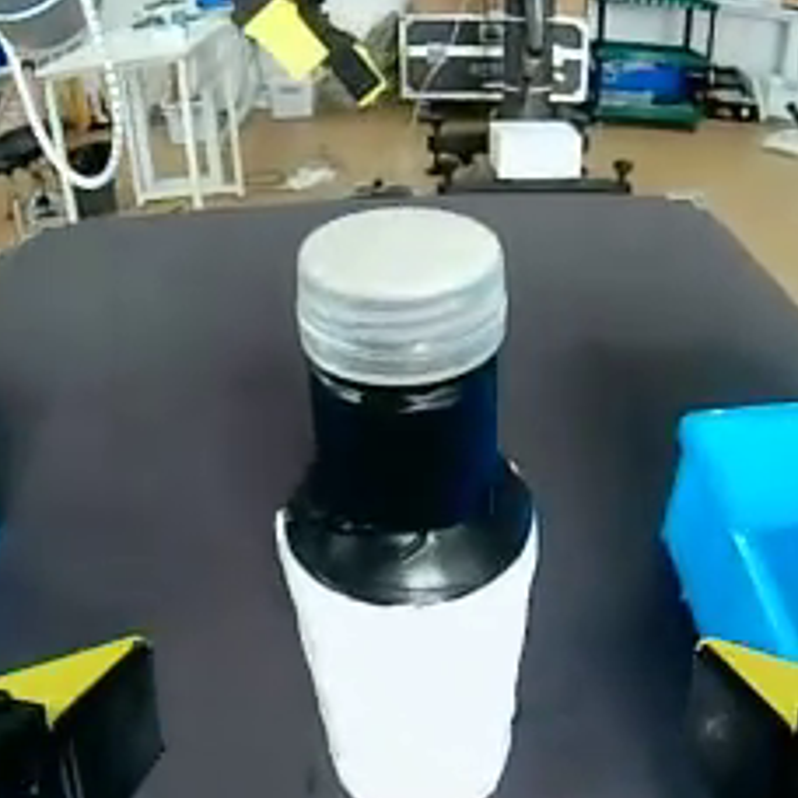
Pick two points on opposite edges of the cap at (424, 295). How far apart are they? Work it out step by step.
Real size ≈ 3.8 cm
Endpoints: (299, 295), (505, 295)
Size in the image = 505 − 299 = 206 px
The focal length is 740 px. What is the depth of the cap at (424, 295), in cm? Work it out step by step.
Distance = focal length × real size ÷ size in the image = 740 × 3.8 ÷ 206 = 13.7 cm
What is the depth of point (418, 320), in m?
0.13
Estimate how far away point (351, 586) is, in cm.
15.6
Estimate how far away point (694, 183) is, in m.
3.01
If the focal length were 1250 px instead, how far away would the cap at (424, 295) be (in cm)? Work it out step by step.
Distance = focal length × real size ÷ size in the image = 1250 × 3.8 ÷ 206 = 23.1 cm
